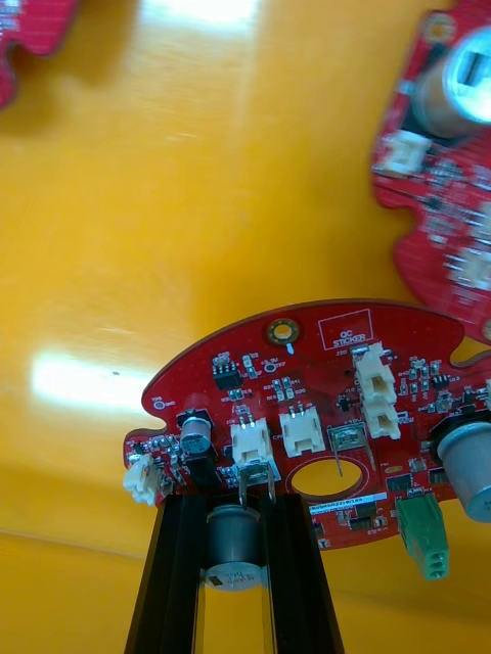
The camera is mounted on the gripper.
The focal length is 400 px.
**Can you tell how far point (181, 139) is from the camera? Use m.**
The camera is 0.102 m from point (181, 139).

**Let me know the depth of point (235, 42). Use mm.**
The camera is 93 mm from point (235, 42).

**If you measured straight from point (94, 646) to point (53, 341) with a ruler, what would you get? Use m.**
Best guess: 0.124 m.

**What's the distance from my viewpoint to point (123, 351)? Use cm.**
Roughly 12.9 cm.

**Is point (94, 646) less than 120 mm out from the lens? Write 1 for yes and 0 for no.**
0

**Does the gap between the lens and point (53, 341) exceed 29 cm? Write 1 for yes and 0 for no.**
0

